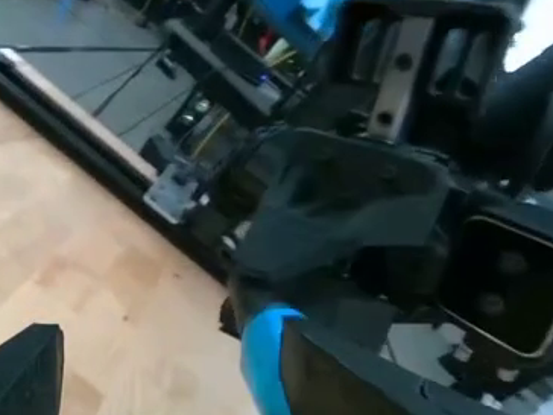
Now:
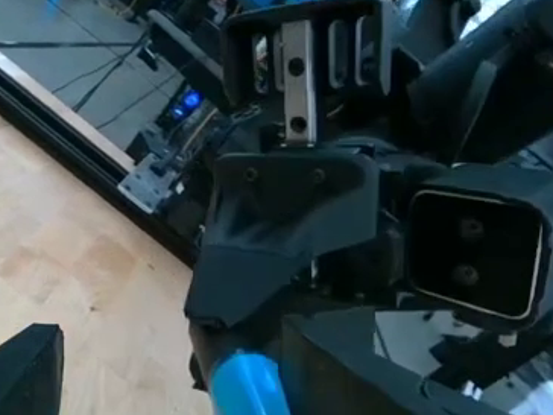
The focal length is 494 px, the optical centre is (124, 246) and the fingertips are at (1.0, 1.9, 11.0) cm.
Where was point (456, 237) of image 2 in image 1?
[495, 267]
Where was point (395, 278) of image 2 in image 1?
[424, 290]
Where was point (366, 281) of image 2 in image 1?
[397, 284]
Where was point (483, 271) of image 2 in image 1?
[510, 305]
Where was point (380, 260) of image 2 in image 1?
[419, 269]
